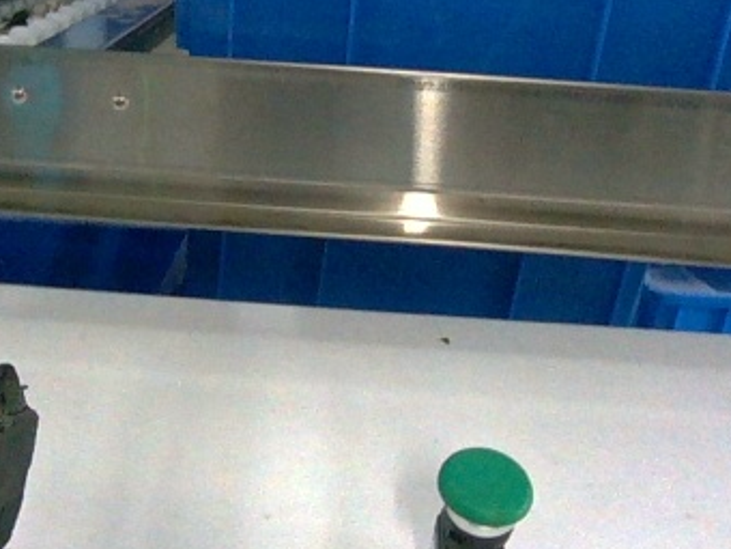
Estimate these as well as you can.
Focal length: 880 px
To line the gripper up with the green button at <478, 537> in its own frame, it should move 0.053m right and 0.207m down.
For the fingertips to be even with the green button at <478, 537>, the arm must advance 0.149m.
